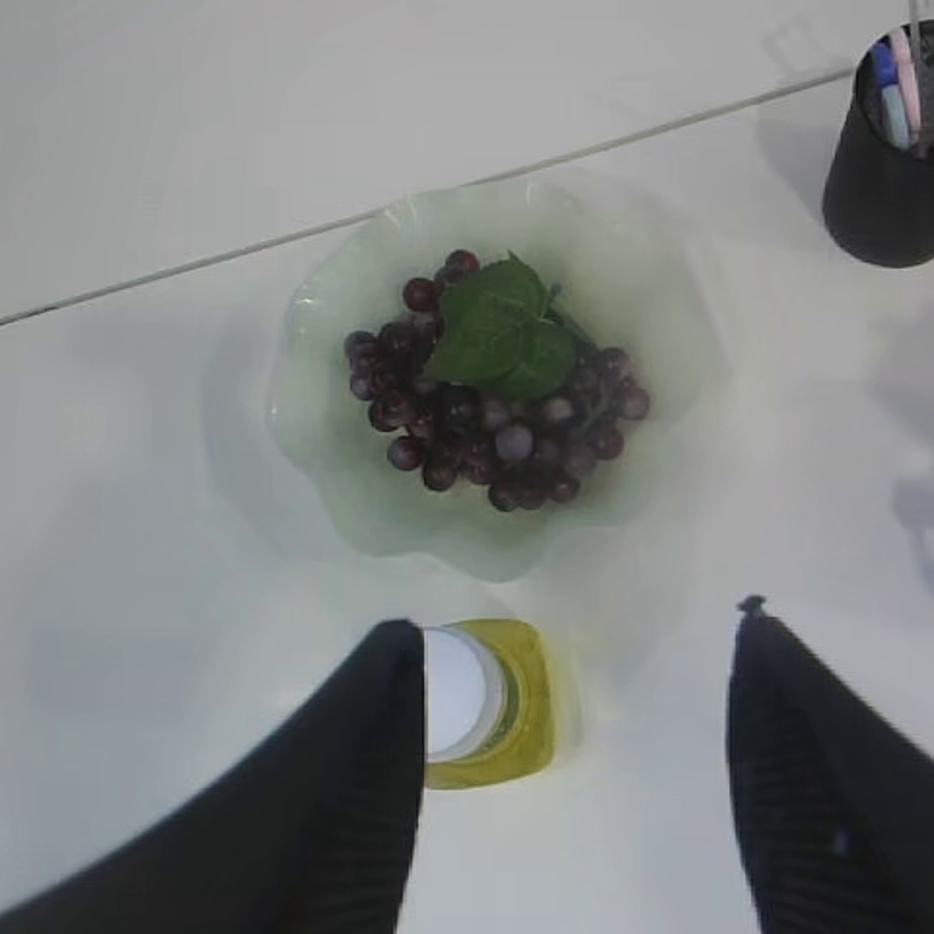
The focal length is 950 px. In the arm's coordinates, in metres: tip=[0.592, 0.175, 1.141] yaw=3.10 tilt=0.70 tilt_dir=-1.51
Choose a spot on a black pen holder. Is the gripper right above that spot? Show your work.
Black pen holder: pixel (899, 205)
Going straight down, the gripper lands at: (630, 745)
Gap right in the image ~ 0.143 m
Gap up in the image ~ 0.263 m
Image right, in the arm's axes = (cos(yaw), sin(yaw)) = (cos(3.10), sin(3.10)) = (-0.999, 0.042)
Image up, in the arm's axes = (-sin(yaw), cos(yaw)) = (-0.042, -0.999)
Move = gap right * image right + gap up * image up = 0.143 * (-0.999, 0.042) + 0.263 * (-0.042, -0.999) = (-0.154, -0.257) m
Goal = tip + move = (0.592, 0.175) + (-0.154, -0.257) = (0.438, -0.082) m
Distance to move = sqrt((-0.154)**2 + (-0.257)**2) = 0.300 m
Lined up (within 0.02 m)? 0.300 >= 0.02, so no
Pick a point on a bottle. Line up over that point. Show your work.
Bottle: pixel (493, 705)
Going straight down, the gripper lands at: (630, 745)
Gap right in the image ~ -0.039 m
Gap up in the image ~ 0.008 m
Image right, in the arm's axes = (cos(yaw), sin(yaw)) = (cos(3.10), sin(3.10)) = (-0.999, 0.042)
Image up, in the arm's axes = (-sin(yaw), cos(yaw)) = (-0.042, -0.999)
Move = gap right * image right + gap up * image up = -0.039 * (-0.999, 0.042) + 0.008 * (-0.042, -0.999) = (0.039, -0.010) m
Goal = tip + move = (0.592, 0.175) + (0.039, -0.010) = (0.631, 0.165) m
Distance to move = sqrt(0.039**2 + (-0.010)**2) = 0.040 m
Lined up to begin with (within 0.02 m)? 0.040 >= 0.02, so no
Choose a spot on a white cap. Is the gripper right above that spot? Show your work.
White cap: pixel (464, 672)
Going straight down, the gripper lands at: (630, 745)
Gap right in the image ~ -0.048 m
Gap up in the image ~ 0.018 m
Image right, in the arm's axes = (cos(yaw), sin(yaw)) = (cos(3.10), sin(3.10)) = (-0.999, 0.042)
Image up, in the arm's axes = (-sin(yaw), cos(yaw)) = (-0.042, -0.999)
Move = gap right * image right + gap up * image up = -0.048 * (-0.999, 0.042) + 0.018 * (-0.042, -0.999) = (0.047, -0.020) m
Goal = tip + move = (0.592, 0.175) + (0.047, -0.020) = (0.639, 0.155) m
Distance to move = sqrt(0.047**2 + (-0.020)**2) = 0.051 m
Lined up (within 0.02 m)? 0.051 >= 0.02, so no
